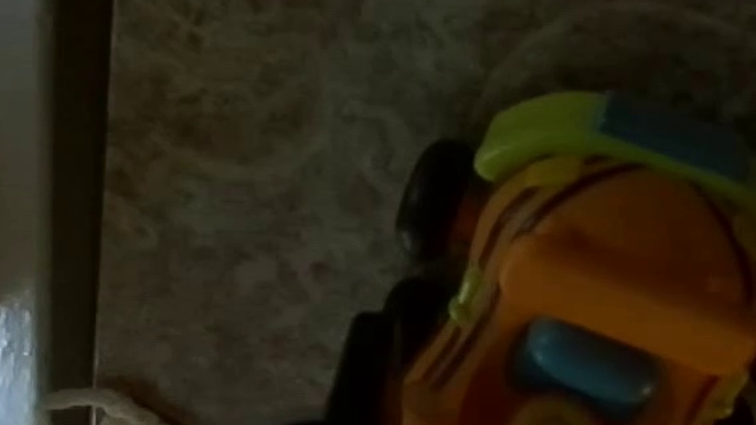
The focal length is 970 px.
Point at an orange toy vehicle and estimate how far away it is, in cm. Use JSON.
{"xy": [617, 295], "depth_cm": 17.6}
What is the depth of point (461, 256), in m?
0.218
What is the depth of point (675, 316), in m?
0.175
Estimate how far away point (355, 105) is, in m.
0.237
